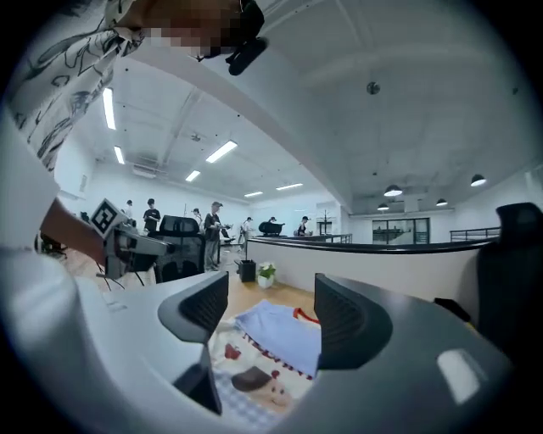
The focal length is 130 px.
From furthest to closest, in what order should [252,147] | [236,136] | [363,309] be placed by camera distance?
[252,147] > [236,136] > [363,309]

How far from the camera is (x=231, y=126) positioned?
289.5cm

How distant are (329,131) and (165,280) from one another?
3915mm

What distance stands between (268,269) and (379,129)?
3925 mm

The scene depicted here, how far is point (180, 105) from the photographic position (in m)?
1.871

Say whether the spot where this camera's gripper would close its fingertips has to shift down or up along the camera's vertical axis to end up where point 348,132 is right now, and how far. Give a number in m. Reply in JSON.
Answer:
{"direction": "up", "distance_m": 2.043}

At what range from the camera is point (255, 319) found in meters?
0.362

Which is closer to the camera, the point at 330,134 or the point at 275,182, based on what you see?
the point at 330,134

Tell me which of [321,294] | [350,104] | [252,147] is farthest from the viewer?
[252,147]

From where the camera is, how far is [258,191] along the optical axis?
6.551 meters

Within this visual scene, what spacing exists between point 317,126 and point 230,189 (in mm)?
5377

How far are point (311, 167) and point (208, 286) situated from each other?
7.562 ft

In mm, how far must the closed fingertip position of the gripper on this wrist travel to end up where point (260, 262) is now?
818

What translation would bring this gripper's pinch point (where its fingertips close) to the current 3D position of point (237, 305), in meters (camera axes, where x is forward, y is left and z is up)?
(0.354, 0.133, -0.341)

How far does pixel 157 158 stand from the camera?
367.3 centimetres

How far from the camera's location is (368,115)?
6.581ft

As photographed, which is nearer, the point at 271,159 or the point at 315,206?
the point at 271,159

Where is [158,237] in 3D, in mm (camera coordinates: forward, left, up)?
(817, 899, -206)

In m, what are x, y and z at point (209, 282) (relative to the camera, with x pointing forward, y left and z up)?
(0.068, 0.037, -0.043)

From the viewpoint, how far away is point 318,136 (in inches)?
82.47

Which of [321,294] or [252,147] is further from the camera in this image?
[252,147]

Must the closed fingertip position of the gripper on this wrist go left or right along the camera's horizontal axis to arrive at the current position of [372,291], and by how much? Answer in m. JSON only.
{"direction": "right", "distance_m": 0.060}

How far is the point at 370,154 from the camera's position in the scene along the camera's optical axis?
3.253m

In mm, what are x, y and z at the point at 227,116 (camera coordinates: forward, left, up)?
(2554, 1034, 2272)

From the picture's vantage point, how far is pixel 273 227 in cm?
149.4

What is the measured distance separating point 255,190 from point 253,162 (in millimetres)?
2193

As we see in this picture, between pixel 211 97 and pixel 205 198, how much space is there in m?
4.661
